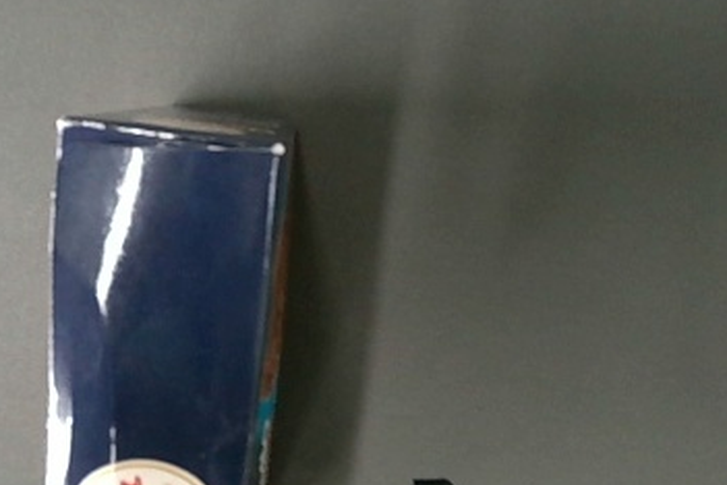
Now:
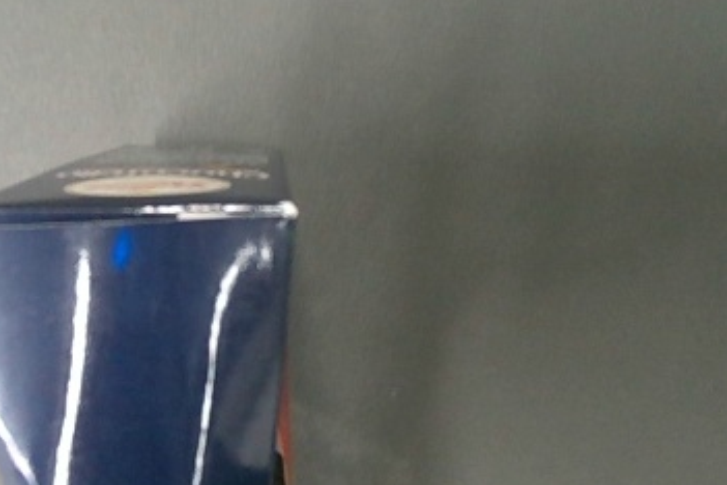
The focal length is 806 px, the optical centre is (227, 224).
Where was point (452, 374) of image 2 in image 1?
[409, 250]
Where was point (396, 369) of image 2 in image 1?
[360, 250]
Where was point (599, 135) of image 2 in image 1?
[519, 31]
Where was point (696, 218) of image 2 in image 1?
[608, 96]
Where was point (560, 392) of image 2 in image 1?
[502, 258]
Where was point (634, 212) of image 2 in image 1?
[555, 95]
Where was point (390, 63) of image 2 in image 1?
out of view
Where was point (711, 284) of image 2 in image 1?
[625, 153]
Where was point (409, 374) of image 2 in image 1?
[371, 253]
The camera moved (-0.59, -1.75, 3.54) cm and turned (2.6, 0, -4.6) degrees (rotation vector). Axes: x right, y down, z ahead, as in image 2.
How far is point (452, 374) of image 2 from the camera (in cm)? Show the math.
Same point in image 1: (409, 250)
Lens distortion: small
With the camera's turn undone = (409, 250) rotated by (-2.6, 0, 4.6) degrees = (405, 301)
Parallax in y = 301 - 374 = -73 px
Pixels from centre = 301 - 224 = 77 px
Depth = (focal length × move down - pixels from centre × move ahead) / parallax = (806 × (-1.75) - 77 × 3.54) / (-73) = (-1410.5 - 272.58) / (-73) = -1683.08 / (-73) = 23.1 cm
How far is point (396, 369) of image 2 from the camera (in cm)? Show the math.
Same point in image 1: (360, 250)
Lens distortion: small
With the camera's turn undone = (360, 250) rotated by (-2.6, 0, 4.6) degrees = (356, 297)
Parallax in y = 297 - 369 = -72 px
Pixels from centre = 297 - 224 = 73 px
Depth = (focal length × move down - pixels from centre × move ahead) / parallax = (806 × (-1.75) - 73 × 3.54) / (-72) = (-1410.5 - 258.42) / (-72) = -1668.92 / (-72) = 23.2 cm
